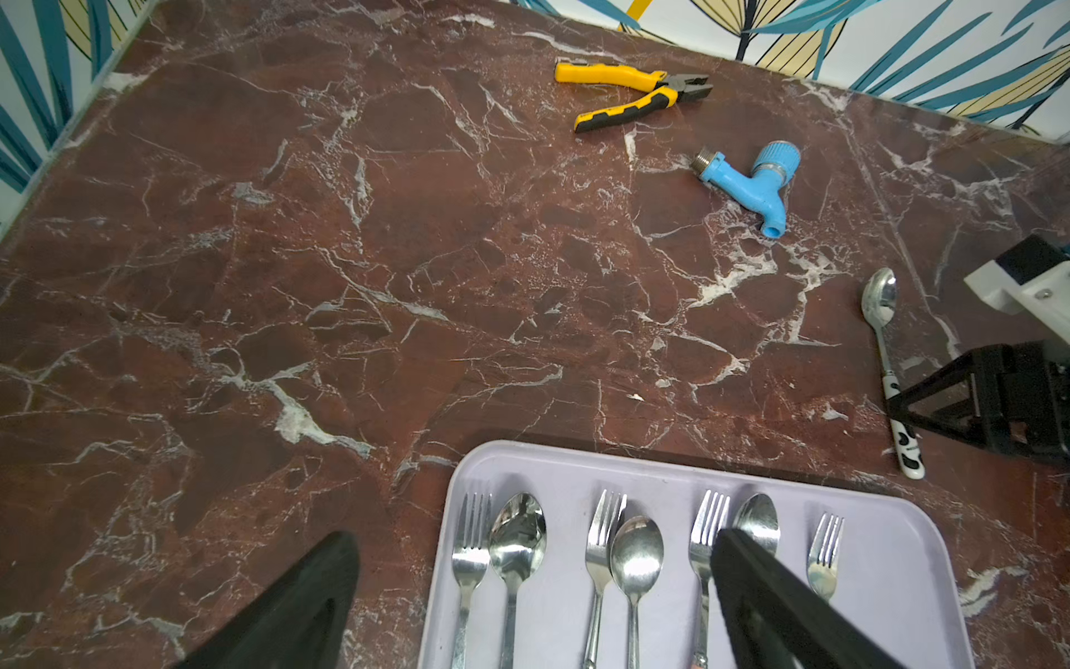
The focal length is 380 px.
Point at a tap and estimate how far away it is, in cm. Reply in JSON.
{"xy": [745, 180], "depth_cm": 36.8}
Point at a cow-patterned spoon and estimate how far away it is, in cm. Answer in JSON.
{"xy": [880, 297], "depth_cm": 35.4}
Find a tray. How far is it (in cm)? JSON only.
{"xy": [904, 538], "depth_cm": 29.6}
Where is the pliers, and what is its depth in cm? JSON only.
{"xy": [657, 101], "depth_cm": 39.4}
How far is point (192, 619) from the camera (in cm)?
21.5
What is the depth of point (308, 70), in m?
0.353
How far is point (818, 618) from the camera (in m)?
0.065
